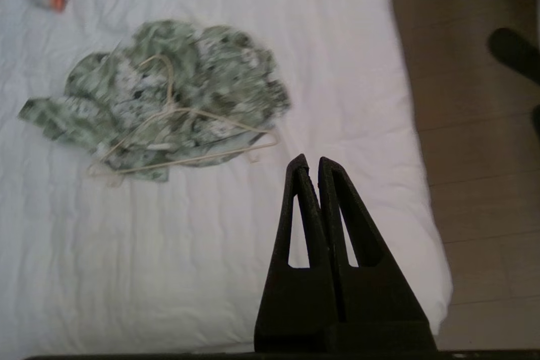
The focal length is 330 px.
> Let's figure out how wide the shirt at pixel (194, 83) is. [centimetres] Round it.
roughly 26 centimetres
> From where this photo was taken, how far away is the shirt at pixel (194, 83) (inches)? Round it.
roughly 25 inches
